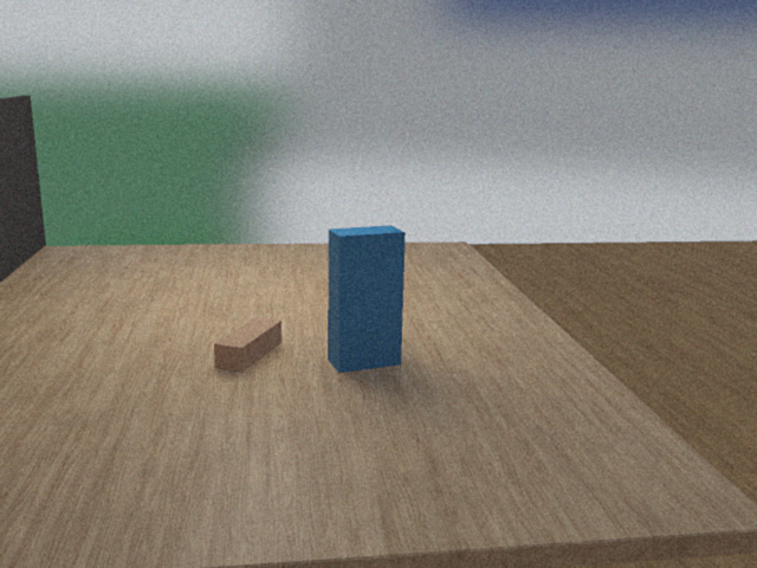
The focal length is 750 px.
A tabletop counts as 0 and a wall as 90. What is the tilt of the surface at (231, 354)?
Around 90°.

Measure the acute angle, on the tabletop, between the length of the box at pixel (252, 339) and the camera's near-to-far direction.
Around 18°.

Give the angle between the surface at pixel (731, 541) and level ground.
Around 90°.

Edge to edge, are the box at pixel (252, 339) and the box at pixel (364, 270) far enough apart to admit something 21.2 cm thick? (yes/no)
No.

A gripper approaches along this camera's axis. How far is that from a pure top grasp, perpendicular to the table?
Around 74°.

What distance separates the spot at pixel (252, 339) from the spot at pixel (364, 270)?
Around 21.7 cm.

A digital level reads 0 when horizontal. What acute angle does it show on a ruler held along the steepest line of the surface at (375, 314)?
Around 90°.

